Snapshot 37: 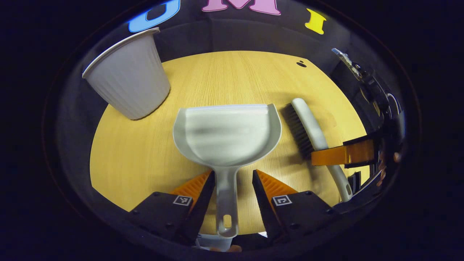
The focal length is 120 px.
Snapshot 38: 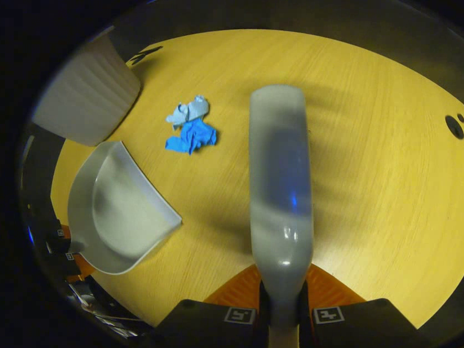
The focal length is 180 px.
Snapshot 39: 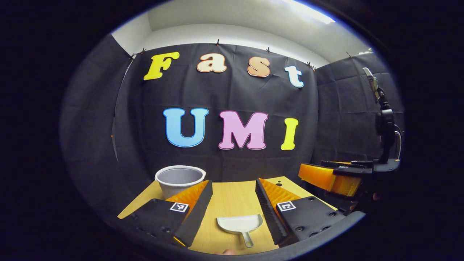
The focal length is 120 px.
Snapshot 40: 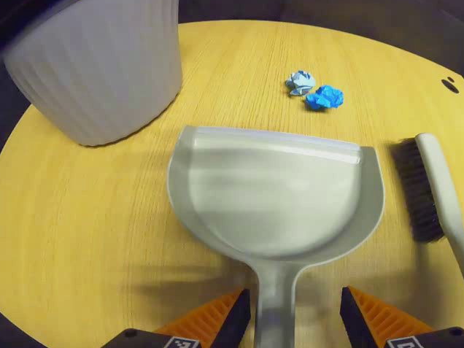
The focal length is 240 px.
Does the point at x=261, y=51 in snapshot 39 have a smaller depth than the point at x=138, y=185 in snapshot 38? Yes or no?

No.

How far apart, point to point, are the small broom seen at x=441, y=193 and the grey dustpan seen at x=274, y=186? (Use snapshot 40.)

177 mm.

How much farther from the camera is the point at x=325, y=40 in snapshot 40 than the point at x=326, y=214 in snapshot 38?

240 mm.

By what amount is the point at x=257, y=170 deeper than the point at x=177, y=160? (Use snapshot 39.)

103 mm.

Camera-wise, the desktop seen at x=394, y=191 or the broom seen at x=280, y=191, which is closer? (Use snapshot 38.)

The broom.

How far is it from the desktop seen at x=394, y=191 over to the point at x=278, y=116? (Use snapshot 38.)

163 mm.

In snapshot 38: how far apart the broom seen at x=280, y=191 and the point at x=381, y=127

182 mm.

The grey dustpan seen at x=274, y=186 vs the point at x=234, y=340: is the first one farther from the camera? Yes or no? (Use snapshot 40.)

Yes.

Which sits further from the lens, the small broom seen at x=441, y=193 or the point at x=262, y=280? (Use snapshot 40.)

The small broom seen at x=441, y=193.

